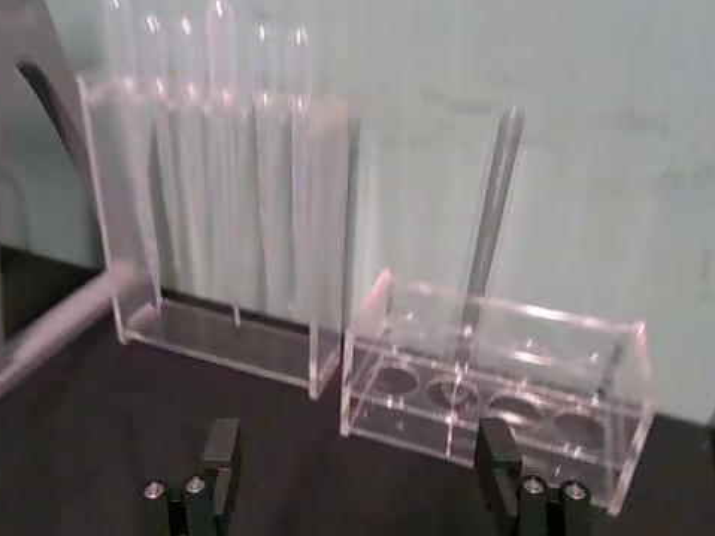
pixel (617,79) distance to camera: 305 millimetres.
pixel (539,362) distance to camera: 381 millimetres.
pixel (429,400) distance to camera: 368 millimetres.
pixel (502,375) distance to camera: 388 millimetres.
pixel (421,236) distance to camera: 383 millimetres.
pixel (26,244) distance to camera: 523 millimetres.
